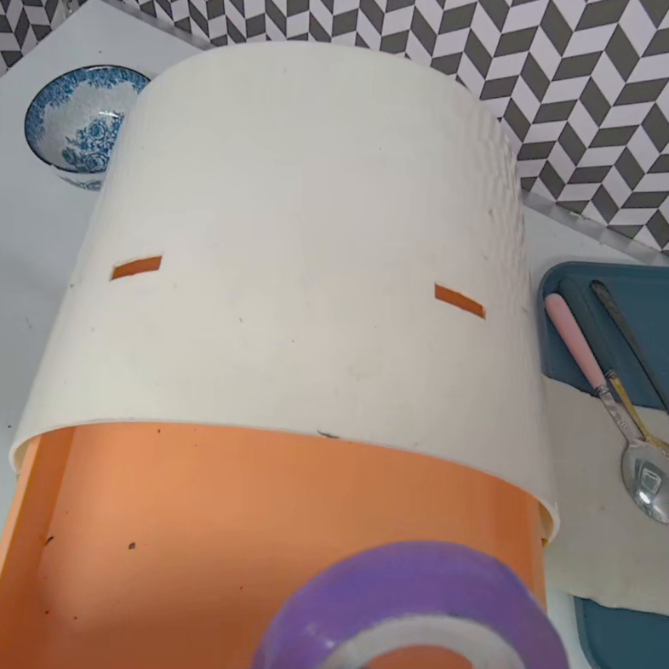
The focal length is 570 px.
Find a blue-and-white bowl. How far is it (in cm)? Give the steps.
Pixel: (80, 106)
Edge pixels: (55, 167), (102, 64)
Apparent span = √((102 - 55)² + (167 - 64)²) = 113 px
Actual span ≈ 9.9 cm
Depth = focal length × actual span / apparent span = 570 × 9.9 / 113 = 49.9 cm
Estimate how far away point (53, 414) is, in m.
0.183
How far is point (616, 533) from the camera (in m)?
0.397
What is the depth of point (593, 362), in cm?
45.3
